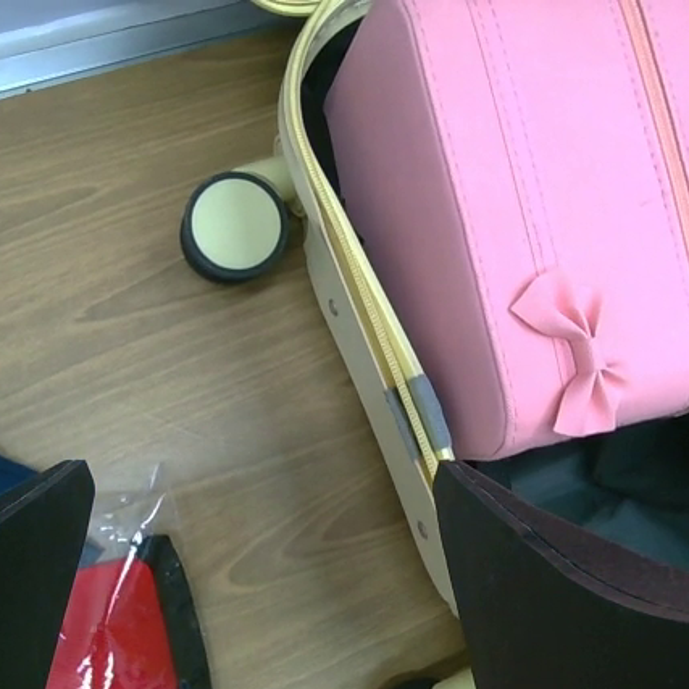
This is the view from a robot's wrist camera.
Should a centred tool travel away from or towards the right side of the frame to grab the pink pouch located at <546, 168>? Towards.
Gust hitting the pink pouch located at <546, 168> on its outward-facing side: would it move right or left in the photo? Left.
